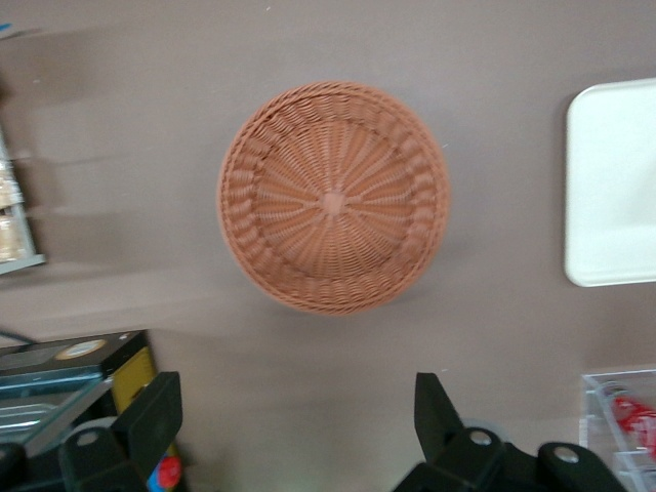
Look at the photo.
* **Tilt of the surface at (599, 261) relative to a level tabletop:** 1°
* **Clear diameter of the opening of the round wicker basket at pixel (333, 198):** 274 mm
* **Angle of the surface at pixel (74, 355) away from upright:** 0°
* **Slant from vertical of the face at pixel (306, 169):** 90°
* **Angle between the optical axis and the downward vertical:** 11°
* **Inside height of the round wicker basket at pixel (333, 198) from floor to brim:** 47 mm
